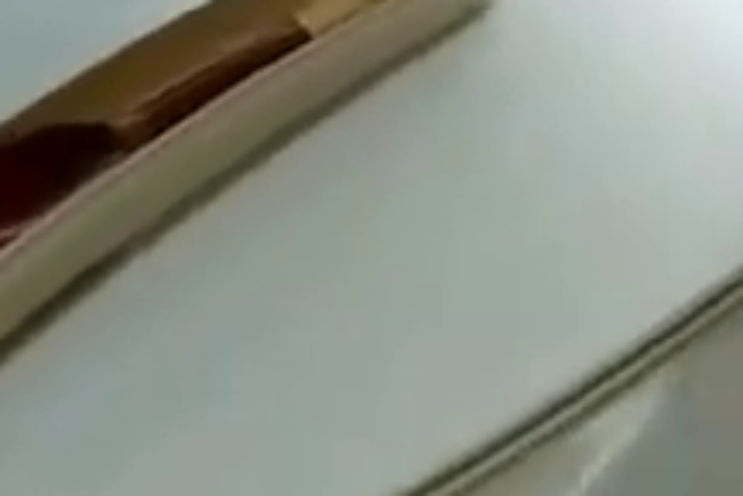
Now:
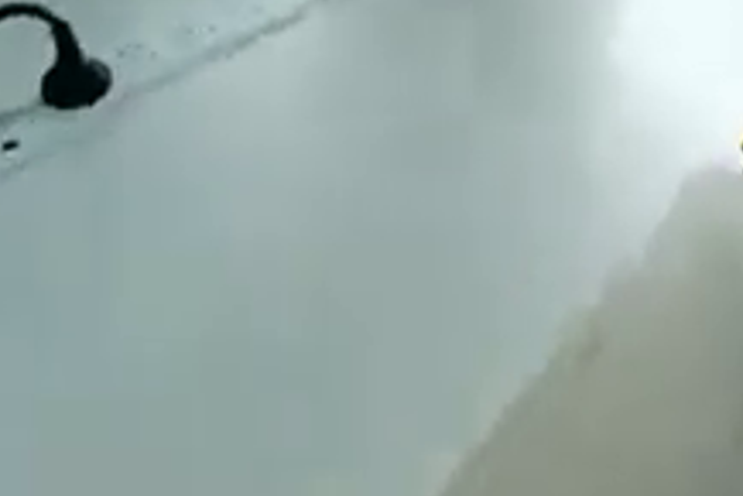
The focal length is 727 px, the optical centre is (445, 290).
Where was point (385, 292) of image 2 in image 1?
[103, 41]
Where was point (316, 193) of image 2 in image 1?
out of view
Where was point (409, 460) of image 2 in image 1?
hidden
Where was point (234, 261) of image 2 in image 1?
[5, 38]
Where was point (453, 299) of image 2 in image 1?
hidden
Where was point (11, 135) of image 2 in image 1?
out of view
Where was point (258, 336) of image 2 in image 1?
out of view
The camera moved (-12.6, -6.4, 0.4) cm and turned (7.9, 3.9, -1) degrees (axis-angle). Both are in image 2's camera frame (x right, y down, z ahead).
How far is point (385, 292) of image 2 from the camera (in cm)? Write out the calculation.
In image 1: (103, 41)
Lens distortion: too large to triangulate
Depth ≈ 24.2 cm
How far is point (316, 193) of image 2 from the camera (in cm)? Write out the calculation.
In image 1: out of view, so can't triangulate
Depth ≈ 27.9 cm
